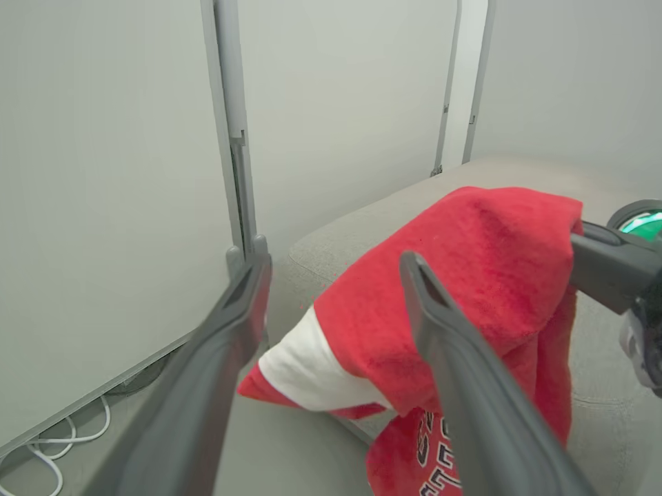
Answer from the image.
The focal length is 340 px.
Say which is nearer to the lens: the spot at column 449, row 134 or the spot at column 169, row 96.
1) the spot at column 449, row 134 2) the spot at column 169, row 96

2) the spot at column 169, row 96

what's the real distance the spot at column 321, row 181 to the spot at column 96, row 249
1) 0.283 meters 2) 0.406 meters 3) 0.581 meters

3) 0.581 meters

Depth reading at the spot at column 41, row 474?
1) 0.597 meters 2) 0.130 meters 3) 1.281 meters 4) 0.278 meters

1) 0.597 meters

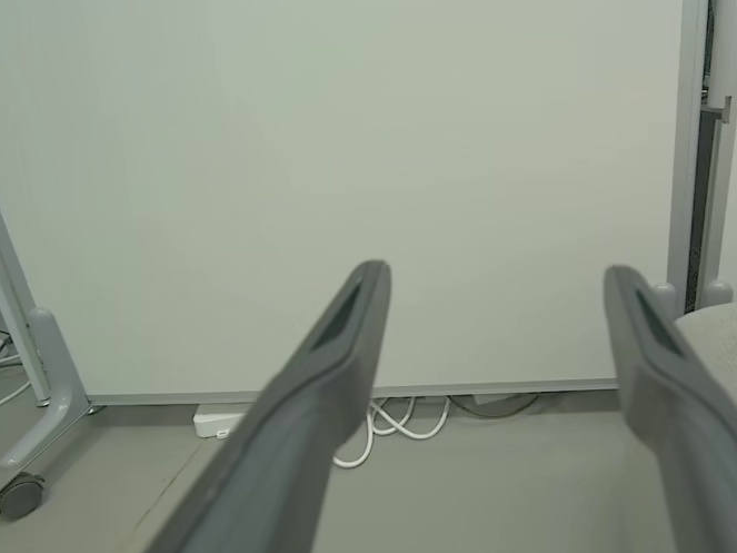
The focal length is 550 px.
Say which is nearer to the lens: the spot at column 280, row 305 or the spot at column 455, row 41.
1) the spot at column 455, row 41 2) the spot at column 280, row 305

1) the spot at column 455, row 41

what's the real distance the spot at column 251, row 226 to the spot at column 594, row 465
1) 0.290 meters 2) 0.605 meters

2) 0.605 meters

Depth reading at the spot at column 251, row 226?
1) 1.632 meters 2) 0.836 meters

2) 0.836 meters

